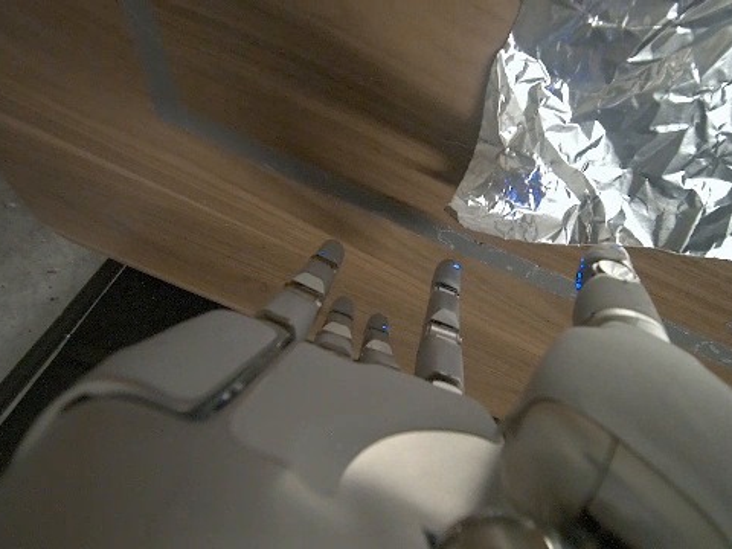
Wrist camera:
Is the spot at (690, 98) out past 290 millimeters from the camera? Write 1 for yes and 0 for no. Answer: 0
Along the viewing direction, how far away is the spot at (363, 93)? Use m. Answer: 0.19 meters
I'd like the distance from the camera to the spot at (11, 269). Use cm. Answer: 46 centimeters
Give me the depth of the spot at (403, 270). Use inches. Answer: 11 inches
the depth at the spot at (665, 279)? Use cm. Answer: 20 centimeters
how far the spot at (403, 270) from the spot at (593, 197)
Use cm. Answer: 15 centimeters
